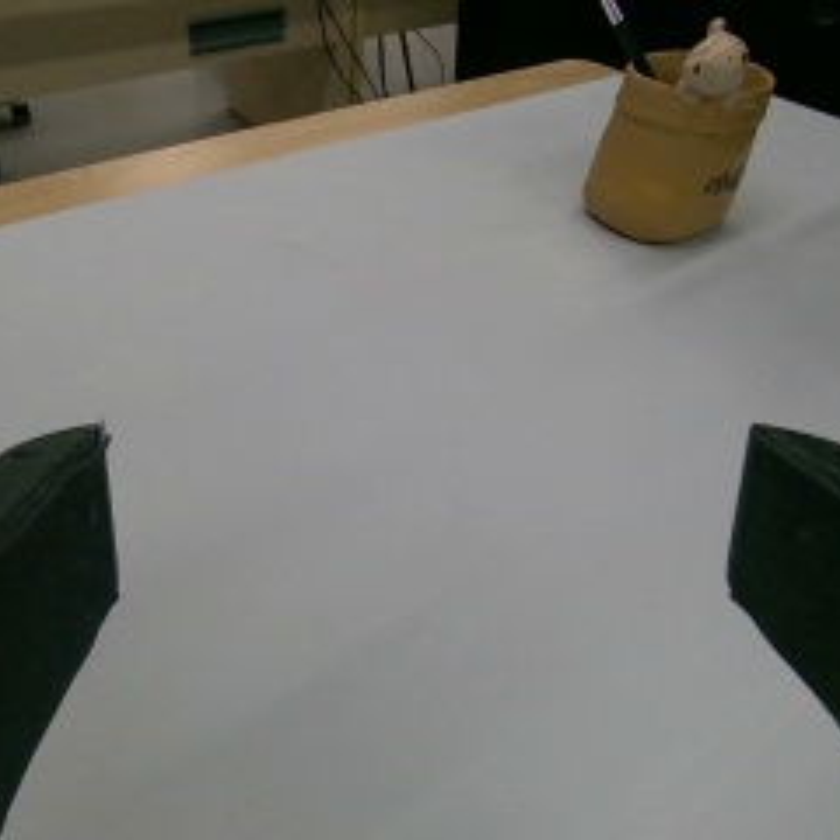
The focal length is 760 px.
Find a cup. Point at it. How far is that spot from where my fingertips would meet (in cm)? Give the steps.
Where the fingertips would meet: pixel (408, 470), depth: about 11.4 cm
Cup: pixel (673, 148), depth: about 37.3 cm
Ahead = object depth - fingertip depth = 37.3 - 11.4 = 25.9 cm
Right of the fingertips: about 15.3 cm
Down from the fingertips: about -14.1 cm
Total distance = sqrt(ahead^2 + right^2 + down^2) = sqrt(25.9^2 + 15.3^2 + (-14.1)^2) = 33.2 cm
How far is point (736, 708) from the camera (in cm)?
20.9
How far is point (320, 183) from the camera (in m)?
0.448
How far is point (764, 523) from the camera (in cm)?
9.0
